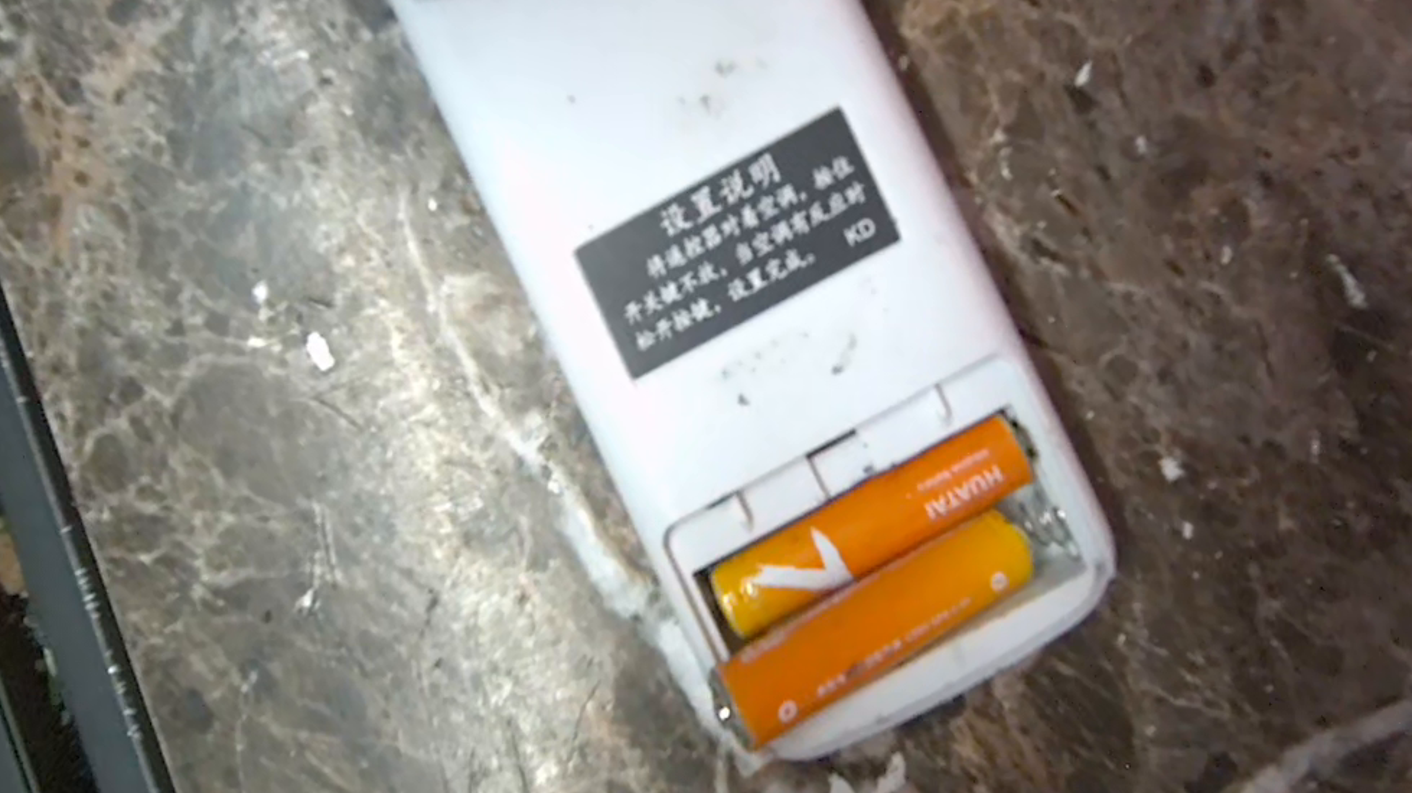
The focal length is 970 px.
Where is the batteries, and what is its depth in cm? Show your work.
Pixel: (866, 525)
Edges: (719, 608), (1020, 446)
Size in pixels = sqrt((1020 - 719)^2 + (608 - 446)^2) = 342 px
Real size: about 4.2 cm
Depth = focal length * real size / size in pixels = 970 * 4.2 / 342 = 11.9 cm
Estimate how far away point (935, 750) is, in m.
0.14
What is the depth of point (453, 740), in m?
0.14
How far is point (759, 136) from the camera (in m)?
0.12
